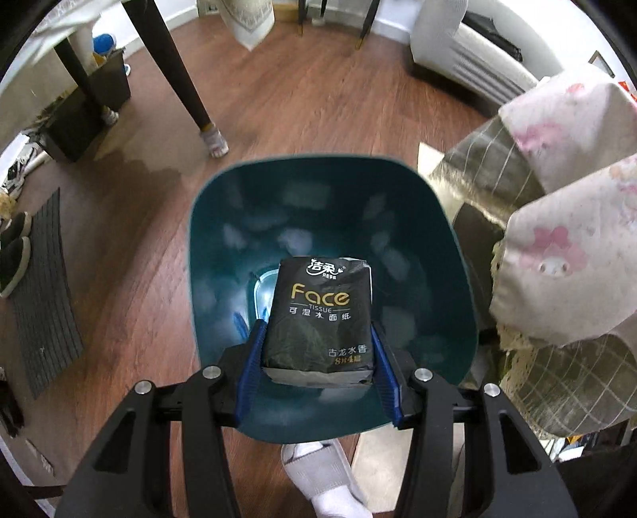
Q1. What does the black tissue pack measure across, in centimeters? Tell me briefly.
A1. 5.0cm, roughly.

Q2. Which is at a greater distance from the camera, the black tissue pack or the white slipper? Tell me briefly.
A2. The white slipper is more distant.

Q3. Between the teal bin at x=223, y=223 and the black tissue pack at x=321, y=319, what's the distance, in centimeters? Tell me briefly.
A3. It comes to 16.5cm.

